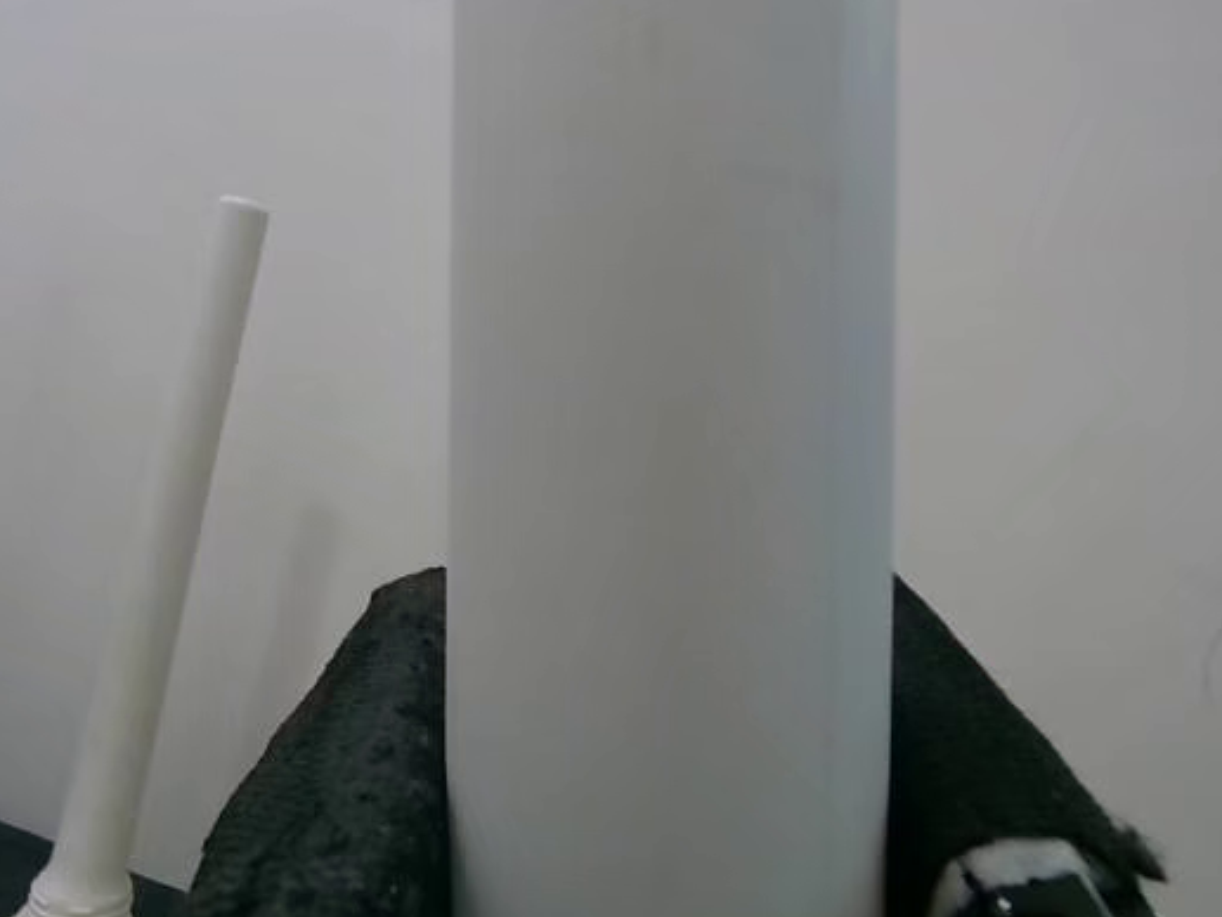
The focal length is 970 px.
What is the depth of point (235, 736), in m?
0.65
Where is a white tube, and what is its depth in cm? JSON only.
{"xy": [674, 159], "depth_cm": 5.9}
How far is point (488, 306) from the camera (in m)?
0.06
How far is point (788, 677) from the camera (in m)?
0.06
